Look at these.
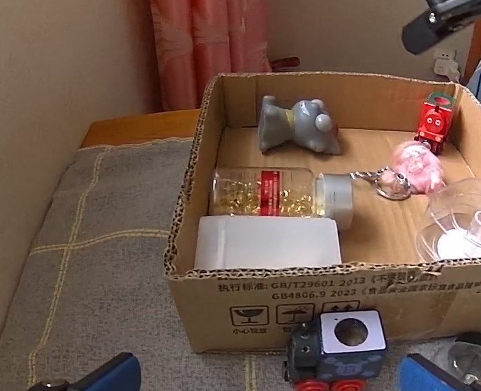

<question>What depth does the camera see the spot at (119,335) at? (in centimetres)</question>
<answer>25.2cm</answer>
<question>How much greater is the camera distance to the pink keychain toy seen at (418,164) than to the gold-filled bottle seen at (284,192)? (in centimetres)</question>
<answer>5.7cm</answer>
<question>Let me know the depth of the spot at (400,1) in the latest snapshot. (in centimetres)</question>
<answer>119.3cm</answer>
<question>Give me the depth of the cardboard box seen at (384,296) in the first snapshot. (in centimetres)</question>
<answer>20.0cm</answer>
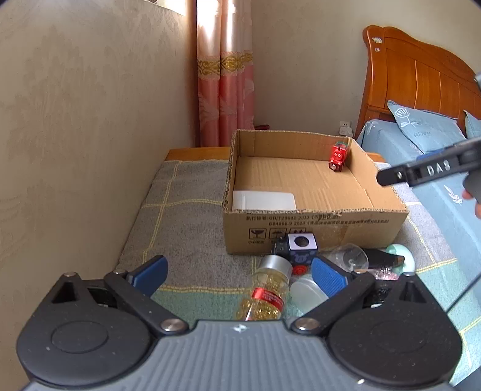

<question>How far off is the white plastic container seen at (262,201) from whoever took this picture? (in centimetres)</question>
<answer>29.8cm</answer>
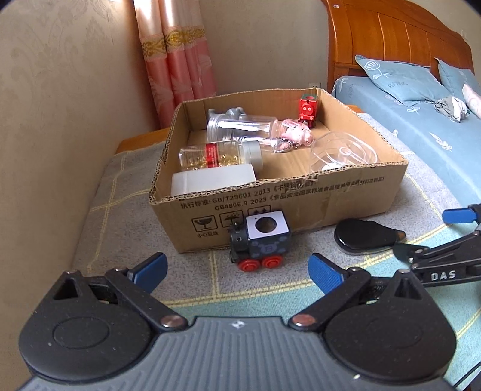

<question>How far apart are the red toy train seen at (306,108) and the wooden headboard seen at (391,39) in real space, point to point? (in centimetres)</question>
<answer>132.7cm</answer>
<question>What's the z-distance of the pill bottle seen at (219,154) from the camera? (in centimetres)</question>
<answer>24.3cm</answer>
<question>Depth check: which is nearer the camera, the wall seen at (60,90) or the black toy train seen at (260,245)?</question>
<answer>the black toy train</answer>
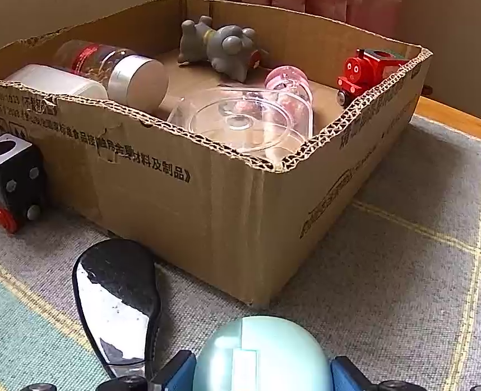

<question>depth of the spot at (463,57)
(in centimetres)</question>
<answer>110.0cm</answer>
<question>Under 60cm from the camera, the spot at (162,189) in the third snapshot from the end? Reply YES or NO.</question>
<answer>YES</answer>
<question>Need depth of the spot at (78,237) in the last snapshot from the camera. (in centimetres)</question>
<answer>21.9cm</answer>
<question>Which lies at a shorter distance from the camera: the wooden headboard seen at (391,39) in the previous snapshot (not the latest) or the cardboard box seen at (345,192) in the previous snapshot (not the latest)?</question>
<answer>the cardboard box</answer>
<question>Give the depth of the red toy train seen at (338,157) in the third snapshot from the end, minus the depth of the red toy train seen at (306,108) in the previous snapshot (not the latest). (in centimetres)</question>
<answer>9.0cm</answer>
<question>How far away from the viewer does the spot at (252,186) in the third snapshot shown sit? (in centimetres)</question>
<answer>17.2cm</answer>
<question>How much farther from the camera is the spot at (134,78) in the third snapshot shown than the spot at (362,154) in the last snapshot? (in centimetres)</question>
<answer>29.8cm</answer>
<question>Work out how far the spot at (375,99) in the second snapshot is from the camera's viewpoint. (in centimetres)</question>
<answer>110.0cm</answer>
